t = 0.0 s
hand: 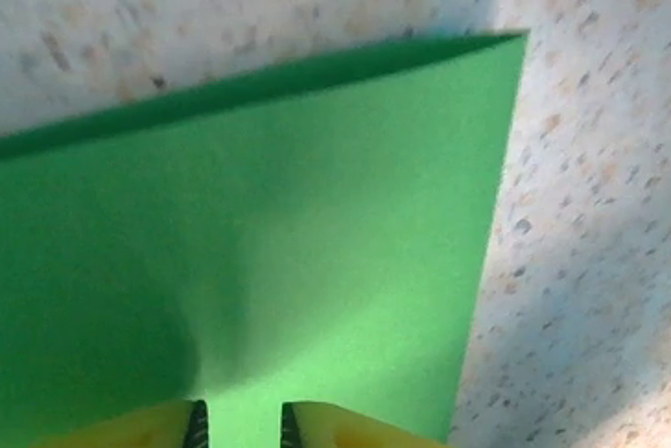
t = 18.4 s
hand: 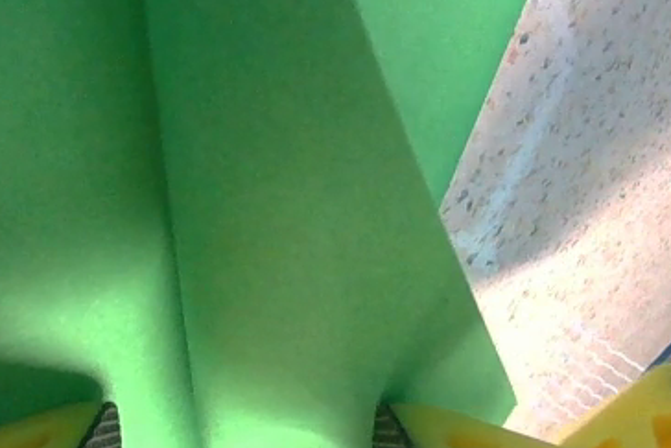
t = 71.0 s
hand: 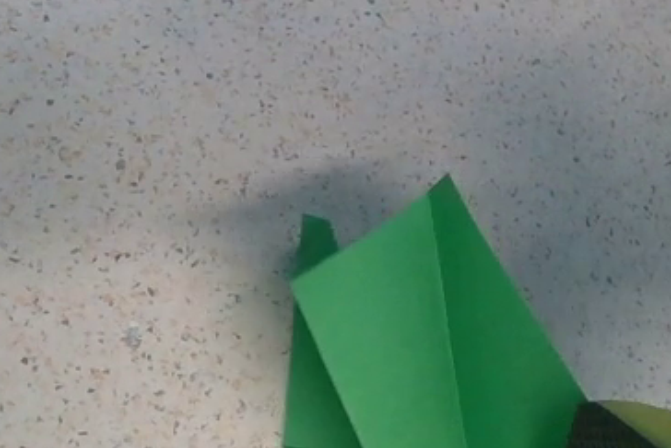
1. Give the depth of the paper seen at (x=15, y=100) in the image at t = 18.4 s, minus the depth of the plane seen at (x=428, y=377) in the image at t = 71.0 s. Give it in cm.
-20.0
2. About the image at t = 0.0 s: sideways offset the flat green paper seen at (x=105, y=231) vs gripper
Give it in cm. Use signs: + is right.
-1.6
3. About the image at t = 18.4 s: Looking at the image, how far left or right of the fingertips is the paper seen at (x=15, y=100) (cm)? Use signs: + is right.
-2.0
